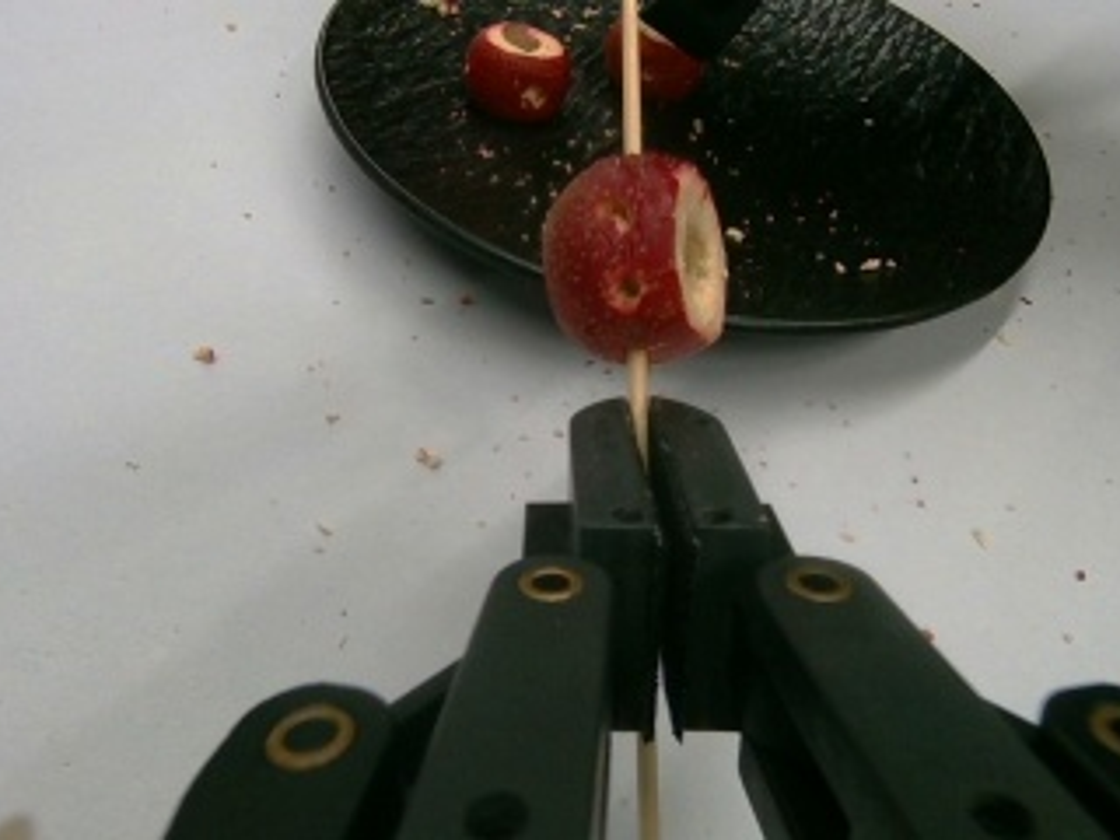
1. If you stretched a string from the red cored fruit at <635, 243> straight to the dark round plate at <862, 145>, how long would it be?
7.1 in
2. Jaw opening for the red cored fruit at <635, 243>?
0.8 in
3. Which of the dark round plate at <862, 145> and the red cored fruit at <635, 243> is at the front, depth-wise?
the red cored fruit
